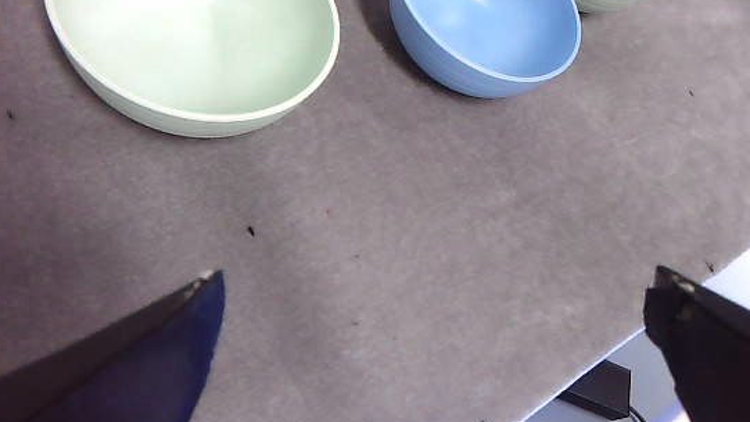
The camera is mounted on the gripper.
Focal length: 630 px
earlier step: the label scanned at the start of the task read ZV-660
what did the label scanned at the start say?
ZV-660

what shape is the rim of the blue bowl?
round

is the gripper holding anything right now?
no, nothing

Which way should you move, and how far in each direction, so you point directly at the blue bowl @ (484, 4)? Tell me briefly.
Needs 3.4 centimetres right and 1.8 centimetres up to point at the blue bowl @ (484, 4).

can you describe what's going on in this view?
a few bowls sit along the top of a greyish-brown surface, including a pale green one and a blue one. the middle of the surface is mostly bare apart from some small dark marks. dark gripper fingers poke in from the lower left and right, and there's a black object beyond the edge of the surface at the lower right.

